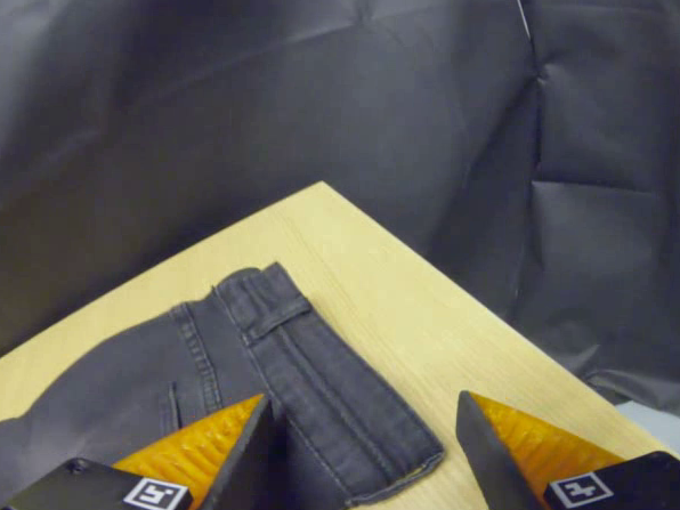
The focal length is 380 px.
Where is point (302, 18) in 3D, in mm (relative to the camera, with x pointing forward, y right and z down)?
(354, -50, -324)

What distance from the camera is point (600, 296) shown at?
0.60m

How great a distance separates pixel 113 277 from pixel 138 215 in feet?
0.36

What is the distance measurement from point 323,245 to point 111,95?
0.31 m

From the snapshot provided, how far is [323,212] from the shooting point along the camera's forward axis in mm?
379

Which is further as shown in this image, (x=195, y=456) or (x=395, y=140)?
(x=395, y=140)

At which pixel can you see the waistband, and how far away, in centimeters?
[325,381], 17.2 centimeters

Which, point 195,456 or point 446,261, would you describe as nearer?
point 195,456

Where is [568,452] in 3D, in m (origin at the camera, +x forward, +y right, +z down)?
(0.080, 0.069, 0.070)

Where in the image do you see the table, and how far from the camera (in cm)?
[405, 290], 22.8 cm

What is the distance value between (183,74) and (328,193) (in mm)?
238

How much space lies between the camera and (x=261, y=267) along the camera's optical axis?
32.2cm

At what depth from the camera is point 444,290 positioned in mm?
214

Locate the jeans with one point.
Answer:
[120, 393]

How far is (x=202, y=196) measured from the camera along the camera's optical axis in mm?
430

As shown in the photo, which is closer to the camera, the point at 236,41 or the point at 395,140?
the point at 236,41

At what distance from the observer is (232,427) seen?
0.390ft

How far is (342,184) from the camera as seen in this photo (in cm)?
47.9

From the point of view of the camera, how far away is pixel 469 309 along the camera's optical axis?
0.19 m

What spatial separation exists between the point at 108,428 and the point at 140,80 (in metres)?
0.38
